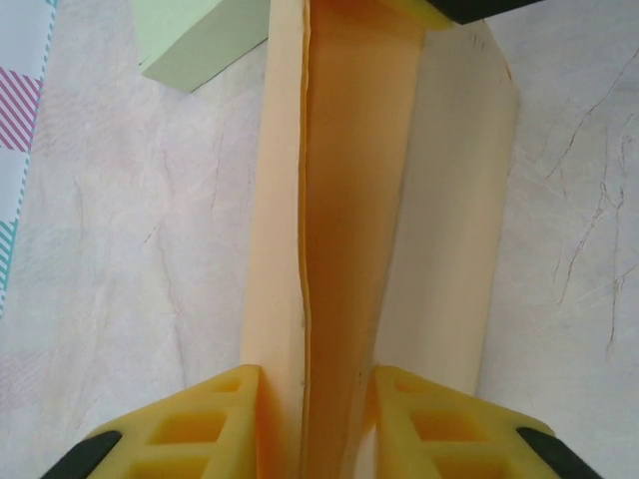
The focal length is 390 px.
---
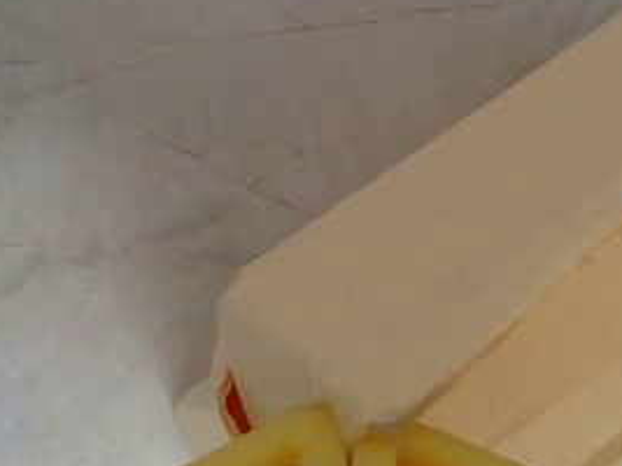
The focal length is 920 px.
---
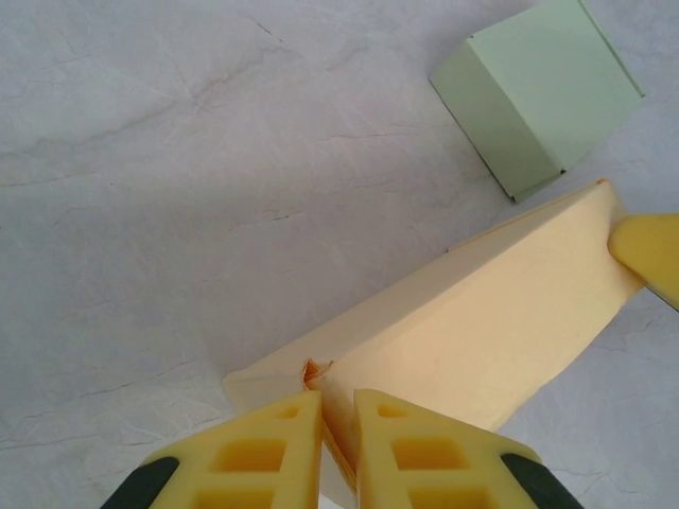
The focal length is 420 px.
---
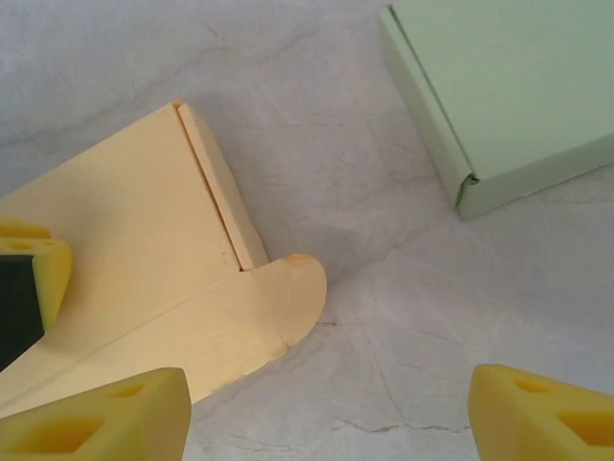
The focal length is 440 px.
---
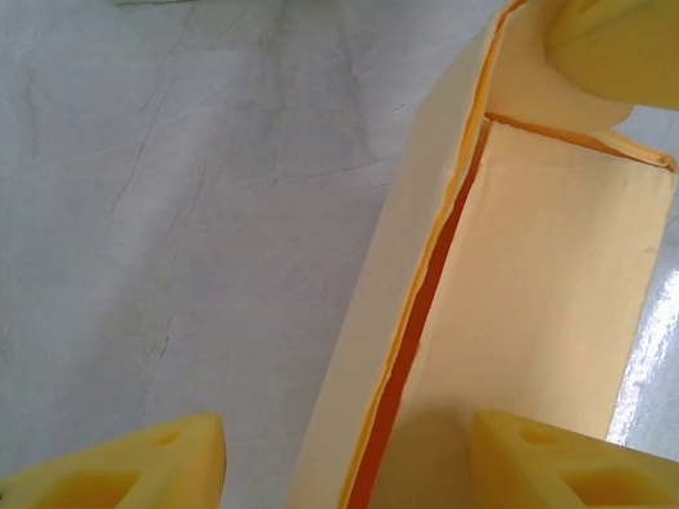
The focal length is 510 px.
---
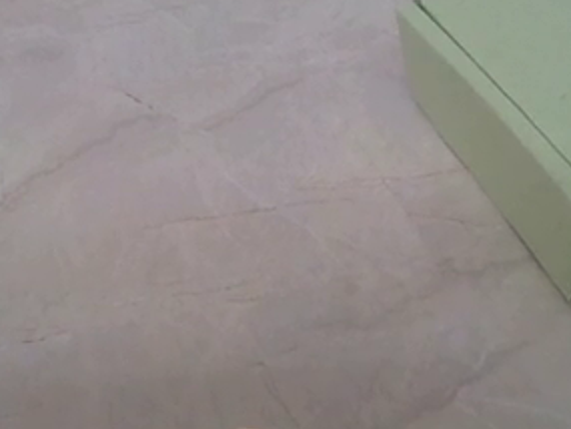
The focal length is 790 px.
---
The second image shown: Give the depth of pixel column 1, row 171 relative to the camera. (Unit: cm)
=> 19.0
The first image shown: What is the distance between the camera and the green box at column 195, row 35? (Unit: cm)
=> 23.2
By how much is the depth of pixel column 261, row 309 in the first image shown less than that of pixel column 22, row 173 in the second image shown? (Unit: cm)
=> 10.5
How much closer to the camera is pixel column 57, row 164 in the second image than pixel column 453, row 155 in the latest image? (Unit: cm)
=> 7.1
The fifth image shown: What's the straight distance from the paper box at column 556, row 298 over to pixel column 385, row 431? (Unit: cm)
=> 4.0
